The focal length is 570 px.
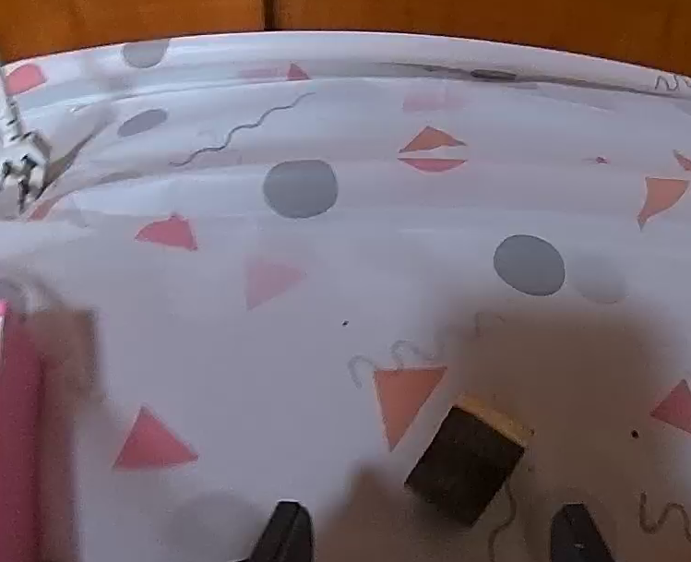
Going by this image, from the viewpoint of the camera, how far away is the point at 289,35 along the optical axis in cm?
32.7

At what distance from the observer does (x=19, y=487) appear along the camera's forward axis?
0.136 metres

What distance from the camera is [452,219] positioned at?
24.1 centimetres

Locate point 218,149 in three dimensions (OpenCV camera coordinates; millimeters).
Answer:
(-66, -68, 281)

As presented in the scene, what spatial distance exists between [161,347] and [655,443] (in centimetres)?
17.7

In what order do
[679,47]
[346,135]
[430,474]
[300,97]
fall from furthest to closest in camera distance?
[679,47], [300,97], [346,135], [430,474]

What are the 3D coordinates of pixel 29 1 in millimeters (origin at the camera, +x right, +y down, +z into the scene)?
(-228, -204, 322)

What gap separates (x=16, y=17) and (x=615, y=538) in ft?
1.512

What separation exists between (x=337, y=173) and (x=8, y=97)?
17.8 centimetres

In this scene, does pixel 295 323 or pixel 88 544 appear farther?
pixel 295 323

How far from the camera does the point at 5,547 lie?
11.4cm

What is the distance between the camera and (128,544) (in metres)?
0.140

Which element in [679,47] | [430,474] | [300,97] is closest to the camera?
[430,474]

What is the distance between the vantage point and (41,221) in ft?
0.729

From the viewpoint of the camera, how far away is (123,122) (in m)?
0.316

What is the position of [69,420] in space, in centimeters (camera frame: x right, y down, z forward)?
(-9.3, 4.2, 16.8)

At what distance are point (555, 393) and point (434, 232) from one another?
8.7 centimetres

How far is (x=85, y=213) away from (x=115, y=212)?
15 mm

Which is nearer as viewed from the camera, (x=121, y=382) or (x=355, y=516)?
(x=355, y=516)

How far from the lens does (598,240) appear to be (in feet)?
0.780

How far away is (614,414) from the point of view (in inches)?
6.97

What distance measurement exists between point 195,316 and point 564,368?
0.136 m

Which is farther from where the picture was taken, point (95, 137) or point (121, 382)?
point (95, 137)
